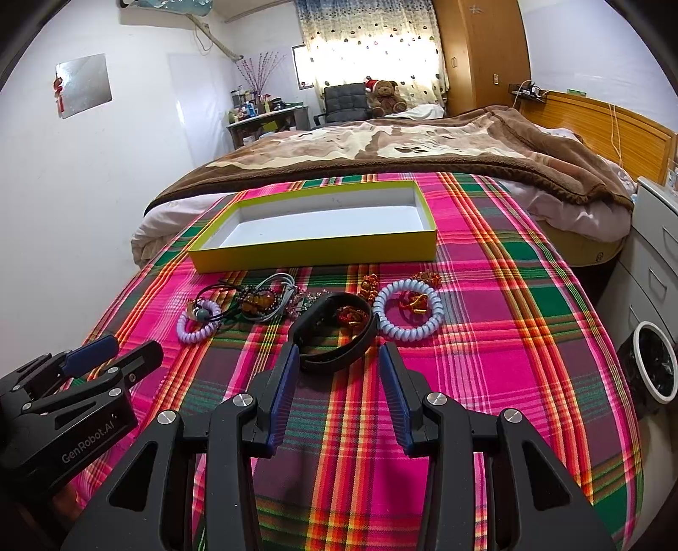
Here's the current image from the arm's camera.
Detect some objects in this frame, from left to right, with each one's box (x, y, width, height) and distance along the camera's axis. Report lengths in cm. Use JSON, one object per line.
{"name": "brown blanket", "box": [146, 106, 487, 106], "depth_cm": 97.8}
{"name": "purple coil hair tie", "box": [176, 299, 46, 45], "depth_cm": 20.3}
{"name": "black fitness wristband", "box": [288, 292, 90, 83], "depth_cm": 19.4}
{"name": "black office chair", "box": [314, 83, 58, 44], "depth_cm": 206.8}
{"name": "brown teddy bear", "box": [367, 80, 40, 38], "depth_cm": 201.5}
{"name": "light blue coil bracelet", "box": [372, 279, 72, 63], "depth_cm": 18.7}

